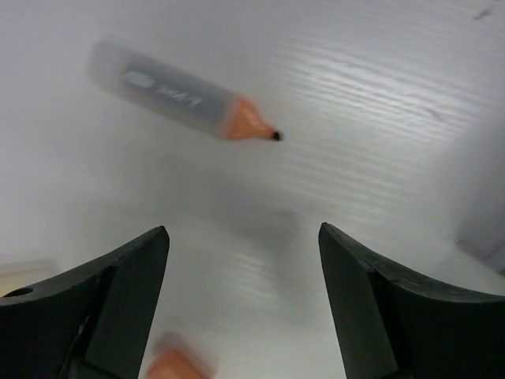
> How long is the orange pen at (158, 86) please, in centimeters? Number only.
10.8
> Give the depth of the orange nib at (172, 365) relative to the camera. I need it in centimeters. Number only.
18.7
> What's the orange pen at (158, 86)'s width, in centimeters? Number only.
2.2
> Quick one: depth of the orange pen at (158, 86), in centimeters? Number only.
16.6
